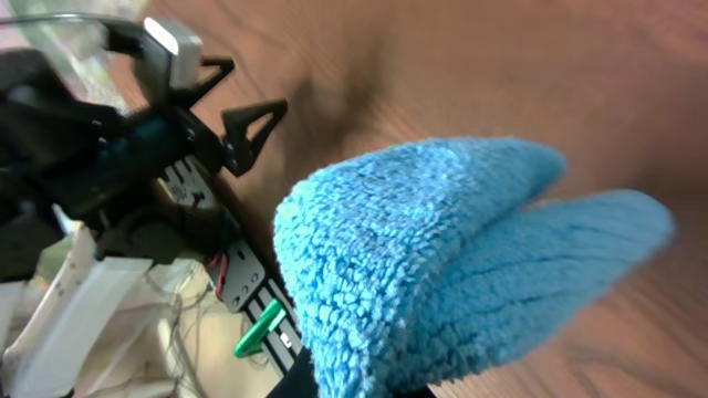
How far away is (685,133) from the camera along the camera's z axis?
0.862 ft

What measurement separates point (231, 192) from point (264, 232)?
0.084m

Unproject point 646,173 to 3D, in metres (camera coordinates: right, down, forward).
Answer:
(0.224, -0.018, 0.269)

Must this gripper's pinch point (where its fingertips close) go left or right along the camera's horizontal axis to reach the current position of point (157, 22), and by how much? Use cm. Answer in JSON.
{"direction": "left", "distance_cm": 14.7}

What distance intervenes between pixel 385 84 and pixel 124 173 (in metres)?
0.270

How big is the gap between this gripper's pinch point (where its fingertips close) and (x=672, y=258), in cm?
27.8

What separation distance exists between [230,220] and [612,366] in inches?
15.64

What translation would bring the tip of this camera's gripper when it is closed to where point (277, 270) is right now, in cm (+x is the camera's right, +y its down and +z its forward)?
(-8.6, 5.0, 32.3)

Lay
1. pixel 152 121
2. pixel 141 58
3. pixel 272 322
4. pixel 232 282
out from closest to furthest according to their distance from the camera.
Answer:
1. pixel 141 58
2. pixel 152 121
3. pixel 272 322
4. pixel 232 282

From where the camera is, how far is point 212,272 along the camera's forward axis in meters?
0.427

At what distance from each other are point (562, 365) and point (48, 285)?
1.482ft

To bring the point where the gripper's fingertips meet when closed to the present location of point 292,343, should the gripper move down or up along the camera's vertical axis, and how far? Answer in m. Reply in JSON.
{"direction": "down", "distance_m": 0.117}

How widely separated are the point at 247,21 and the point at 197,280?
15.04 inches

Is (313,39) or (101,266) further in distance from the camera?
(313,39)

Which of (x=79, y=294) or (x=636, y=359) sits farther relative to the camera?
(x=79, y=294)

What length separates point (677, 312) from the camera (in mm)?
246

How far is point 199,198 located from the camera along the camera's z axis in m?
0.471

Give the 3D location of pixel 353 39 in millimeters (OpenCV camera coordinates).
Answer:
(3, -190, 431)

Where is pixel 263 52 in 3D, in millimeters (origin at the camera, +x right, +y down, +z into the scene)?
(-123, -205, 506)

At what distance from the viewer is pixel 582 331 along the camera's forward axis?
0.269m

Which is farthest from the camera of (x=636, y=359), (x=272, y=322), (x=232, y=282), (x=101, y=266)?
(x=232, y=282)

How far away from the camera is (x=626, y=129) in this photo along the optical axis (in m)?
0.280

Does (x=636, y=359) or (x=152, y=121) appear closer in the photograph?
(x=636, y=359)

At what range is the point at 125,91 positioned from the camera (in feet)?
2.193

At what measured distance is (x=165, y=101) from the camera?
1.003 feet

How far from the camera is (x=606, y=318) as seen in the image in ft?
0.866

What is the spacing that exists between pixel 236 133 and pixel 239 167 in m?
0.037
